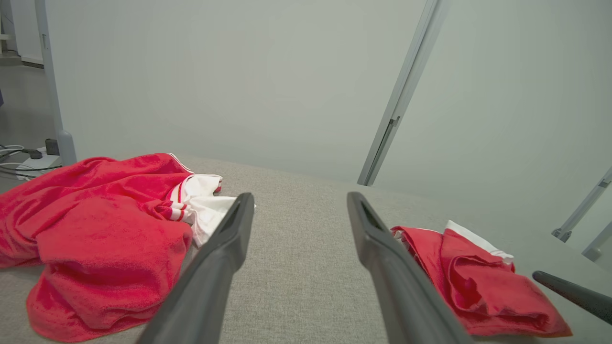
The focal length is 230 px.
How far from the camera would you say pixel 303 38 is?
620 millimetres

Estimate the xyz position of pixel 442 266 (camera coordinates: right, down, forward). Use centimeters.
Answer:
(14.7, 9.0, 24.6)

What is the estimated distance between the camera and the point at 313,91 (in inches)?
27.05

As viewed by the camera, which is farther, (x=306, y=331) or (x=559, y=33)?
(x=559, y=33)

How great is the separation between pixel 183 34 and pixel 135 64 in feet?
0.513

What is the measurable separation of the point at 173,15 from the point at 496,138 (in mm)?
1076

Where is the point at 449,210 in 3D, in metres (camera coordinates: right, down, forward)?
(0.322, 0.061, 0.519)

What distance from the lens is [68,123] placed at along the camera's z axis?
64.9 cm

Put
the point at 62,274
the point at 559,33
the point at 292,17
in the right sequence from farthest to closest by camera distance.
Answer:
the point at 559,33, the point at 292,17, the point at 62,274

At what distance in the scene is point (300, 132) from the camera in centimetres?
73.7

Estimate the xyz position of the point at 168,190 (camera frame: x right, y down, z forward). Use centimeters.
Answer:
(-17.5, 0.9, 29.5)

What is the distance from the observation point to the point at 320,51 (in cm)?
63.9

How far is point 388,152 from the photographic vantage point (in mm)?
807

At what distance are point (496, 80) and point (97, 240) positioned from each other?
3.333ft

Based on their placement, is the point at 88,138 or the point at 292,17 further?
the point at 88,138

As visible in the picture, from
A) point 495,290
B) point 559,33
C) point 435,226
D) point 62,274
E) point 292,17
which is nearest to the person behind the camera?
point 62,274

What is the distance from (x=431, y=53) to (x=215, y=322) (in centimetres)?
84.1

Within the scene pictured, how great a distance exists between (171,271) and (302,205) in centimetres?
21.8

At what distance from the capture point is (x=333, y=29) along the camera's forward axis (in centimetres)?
61.7

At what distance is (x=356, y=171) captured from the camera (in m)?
0.824

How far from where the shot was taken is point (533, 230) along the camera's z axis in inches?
21.75

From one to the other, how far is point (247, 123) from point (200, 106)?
5.53 inches

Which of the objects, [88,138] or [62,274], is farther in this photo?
[88,138]
